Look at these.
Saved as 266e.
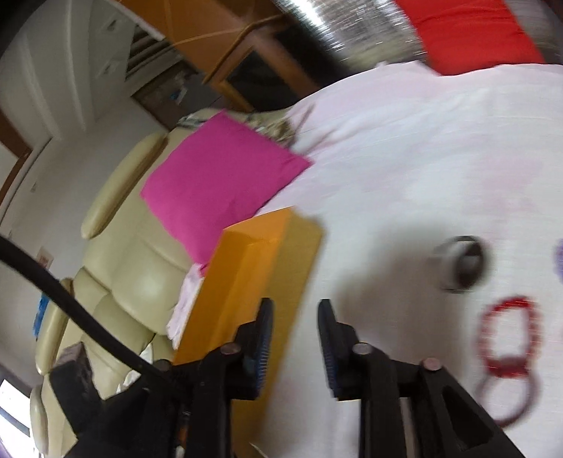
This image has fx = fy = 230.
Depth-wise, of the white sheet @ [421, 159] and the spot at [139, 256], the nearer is the white sheet @ [421, 159].
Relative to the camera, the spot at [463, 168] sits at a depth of 20.9 centimetres.
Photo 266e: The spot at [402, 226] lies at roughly 23.6 centimetres from the camera.
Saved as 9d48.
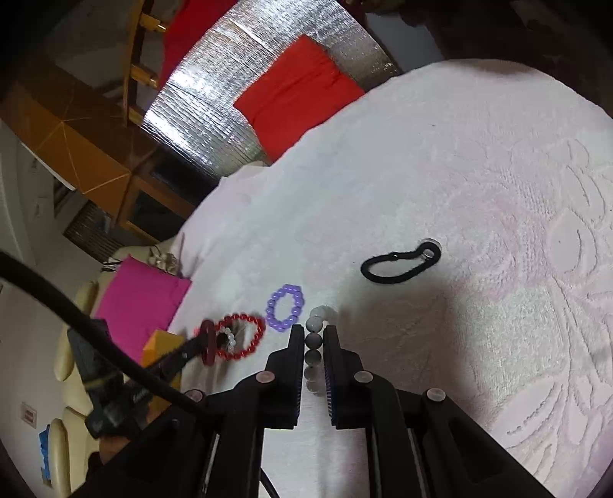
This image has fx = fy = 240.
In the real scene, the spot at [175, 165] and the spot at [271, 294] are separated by 105.9 centimetres, point to point.
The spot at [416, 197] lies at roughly 20.2 centimetres from the camera.
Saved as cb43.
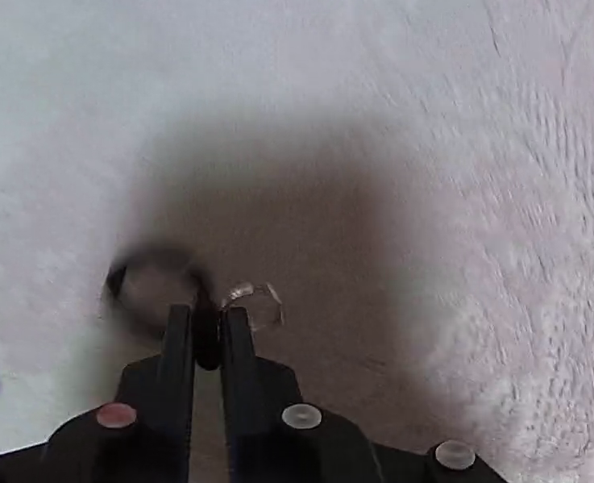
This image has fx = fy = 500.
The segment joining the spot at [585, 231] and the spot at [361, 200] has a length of 6.9 centimetres.
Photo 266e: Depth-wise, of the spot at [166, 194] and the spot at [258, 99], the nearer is the spot at [166, 194].
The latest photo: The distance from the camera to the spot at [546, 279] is 12.4 centimetres.
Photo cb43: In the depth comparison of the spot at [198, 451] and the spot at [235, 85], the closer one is the spot at [198, 451].
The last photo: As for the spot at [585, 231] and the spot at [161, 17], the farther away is the spot at [161, 17].
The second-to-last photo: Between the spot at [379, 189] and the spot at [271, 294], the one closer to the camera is the spot at [379, 189].
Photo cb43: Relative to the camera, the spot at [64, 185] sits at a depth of 19.5 centimetres.
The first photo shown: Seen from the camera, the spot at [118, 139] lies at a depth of 325.1 centimetres.
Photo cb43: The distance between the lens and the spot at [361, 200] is 15.0 centimetres.
